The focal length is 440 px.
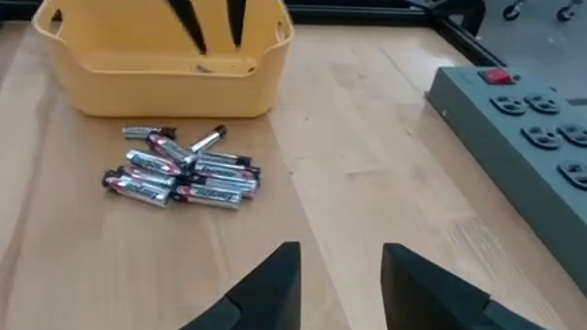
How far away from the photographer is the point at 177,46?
0.47 metres

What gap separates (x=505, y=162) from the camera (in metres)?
0.36

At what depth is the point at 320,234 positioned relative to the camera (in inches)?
12.09

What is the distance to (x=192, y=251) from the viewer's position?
0.28 meters

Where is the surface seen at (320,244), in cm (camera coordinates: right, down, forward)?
(1.9, 5.5, 29.9)

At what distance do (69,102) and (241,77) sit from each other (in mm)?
157

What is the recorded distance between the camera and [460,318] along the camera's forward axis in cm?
6.6

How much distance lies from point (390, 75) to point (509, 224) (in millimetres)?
238

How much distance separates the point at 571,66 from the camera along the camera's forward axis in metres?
2.74

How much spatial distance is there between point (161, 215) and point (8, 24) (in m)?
0.35

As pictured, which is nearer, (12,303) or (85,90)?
(12,303)

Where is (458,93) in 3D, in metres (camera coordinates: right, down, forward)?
(0.161, -0.069, 0.422)

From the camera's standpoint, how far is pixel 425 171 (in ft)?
1.24

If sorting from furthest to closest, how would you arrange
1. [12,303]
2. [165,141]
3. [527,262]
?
[165,141], [527,262], [12,303]

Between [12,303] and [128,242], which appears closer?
[12,303]

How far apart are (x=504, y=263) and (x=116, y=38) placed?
41.5 centimetres

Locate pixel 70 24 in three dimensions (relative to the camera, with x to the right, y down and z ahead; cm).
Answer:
(-20.5, -12.9, 40.9)

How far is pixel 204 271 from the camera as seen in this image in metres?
0.27

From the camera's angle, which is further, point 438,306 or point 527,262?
point 527,262

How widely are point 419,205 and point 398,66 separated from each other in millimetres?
246

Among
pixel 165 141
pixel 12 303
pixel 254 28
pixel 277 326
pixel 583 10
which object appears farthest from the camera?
pixel 583 10

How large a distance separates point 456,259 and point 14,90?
40.1cm

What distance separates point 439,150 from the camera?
40.4cm
